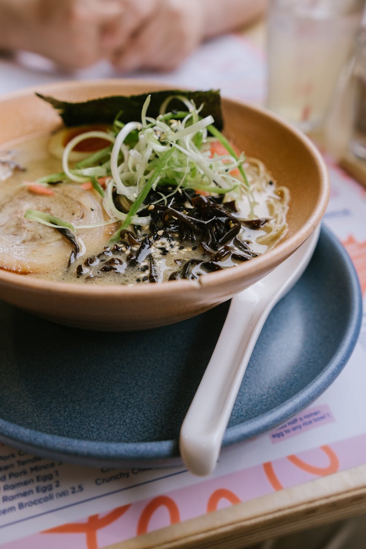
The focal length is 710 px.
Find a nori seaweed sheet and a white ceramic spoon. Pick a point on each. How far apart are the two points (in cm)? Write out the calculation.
Nori seaweed sheet: pixel (134, 106), depth ≈ 45.8 cm
White ceramic spoon: pixel (234, 361), depth ≈ 33.5 cm
Gap in the image plane ≈ 16.0 cm
Depth gap = 45.8 - 33.5 = 12.3 cm
Total distance = sqrt(gap in the image plane^2 + depth gap^2) = sqrt(16.0^2 + 12.3^2) = 20.2 cm
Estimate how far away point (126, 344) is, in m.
0.383
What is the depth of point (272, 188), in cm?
43.4
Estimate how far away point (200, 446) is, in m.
0.297
